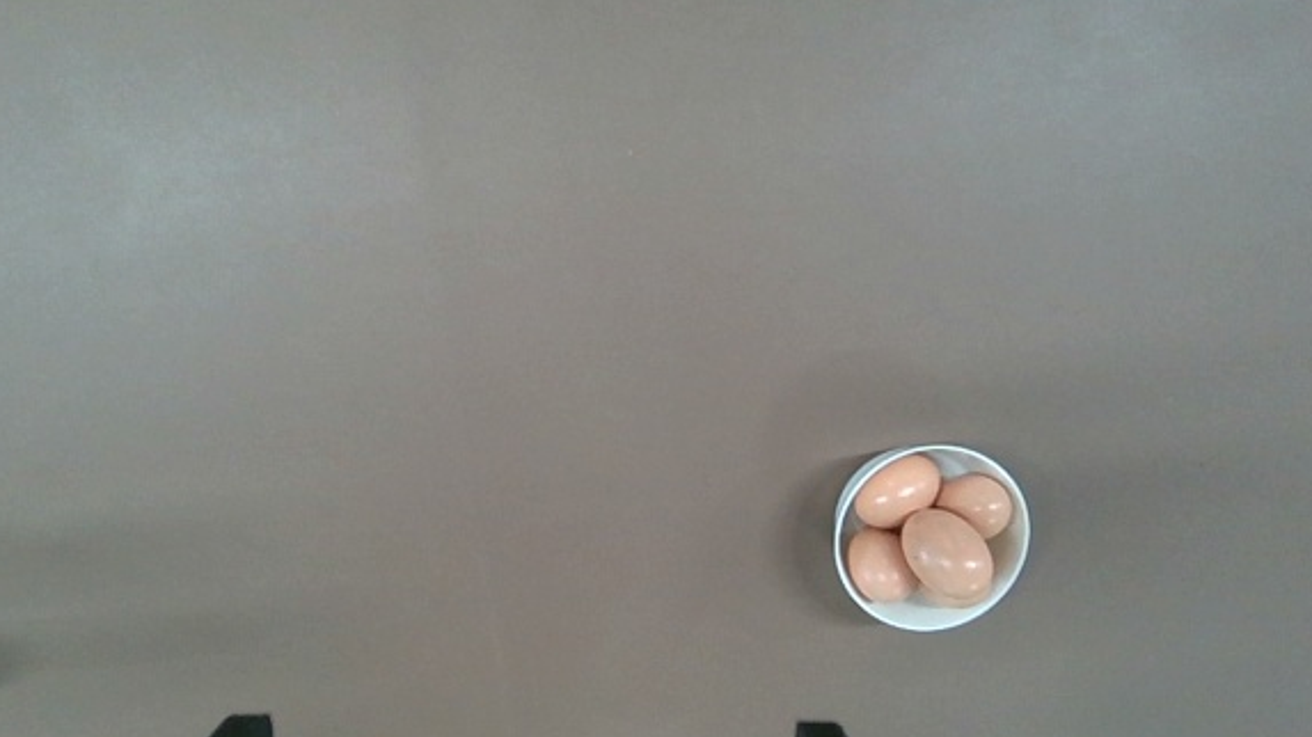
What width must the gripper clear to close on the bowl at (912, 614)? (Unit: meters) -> 0.116 m.
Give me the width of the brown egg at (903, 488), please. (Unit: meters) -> 0.033 m.
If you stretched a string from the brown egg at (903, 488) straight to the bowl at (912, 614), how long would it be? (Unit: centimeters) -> 7.9 cm.
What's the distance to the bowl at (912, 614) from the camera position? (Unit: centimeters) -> 54.3 cm.
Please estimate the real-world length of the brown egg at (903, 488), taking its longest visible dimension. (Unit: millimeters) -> 57 mm.
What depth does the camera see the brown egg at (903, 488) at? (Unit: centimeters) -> 53.5 cm.
